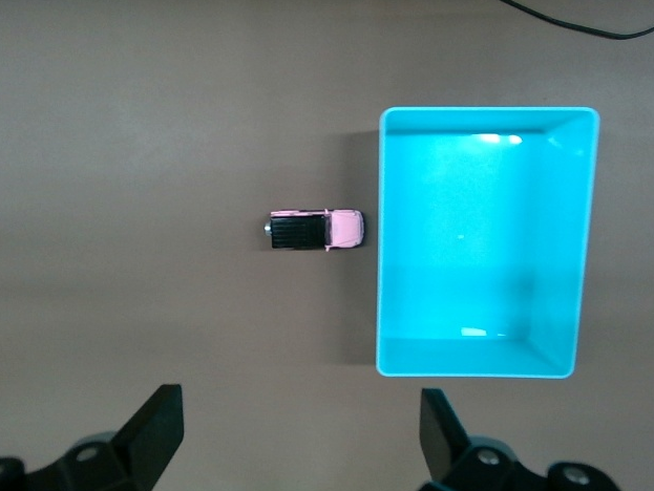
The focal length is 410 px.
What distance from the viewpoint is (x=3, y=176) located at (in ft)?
1.924

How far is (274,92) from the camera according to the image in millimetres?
552

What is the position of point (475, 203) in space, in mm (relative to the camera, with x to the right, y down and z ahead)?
(205, -59, 559)

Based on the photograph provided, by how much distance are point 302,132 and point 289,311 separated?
25.5 centimetres

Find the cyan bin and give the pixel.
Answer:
[381,246]

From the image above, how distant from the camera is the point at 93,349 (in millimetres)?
620

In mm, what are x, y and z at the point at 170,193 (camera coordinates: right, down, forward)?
(-222, -74, 579)

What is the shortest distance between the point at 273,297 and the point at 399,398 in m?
0.243

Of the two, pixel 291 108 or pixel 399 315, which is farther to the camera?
pixel 399 315

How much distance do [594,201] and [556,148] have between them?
10.4 cm

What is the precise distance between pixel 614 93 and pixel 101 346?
81.3 centimetres

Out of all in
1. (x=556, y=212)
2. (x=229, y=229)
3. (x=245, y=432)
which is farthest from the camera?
(x=245, y=432)

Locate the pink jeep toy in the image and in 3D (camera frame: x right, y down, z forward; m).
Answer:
(314, 230), at (-0.016, -0.020, 0.536)

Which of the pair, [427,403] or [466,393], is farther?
[466,393]

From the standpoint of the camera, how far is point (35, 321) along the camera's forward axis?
2.024ft

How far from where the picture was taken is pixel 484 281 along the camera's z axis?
575 millimetres

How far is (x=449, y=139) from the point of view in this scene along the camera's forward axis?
0.548 meters

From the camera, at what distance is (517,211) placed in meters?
0.557

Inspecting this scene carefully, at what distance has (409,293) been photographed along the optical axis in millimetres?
584
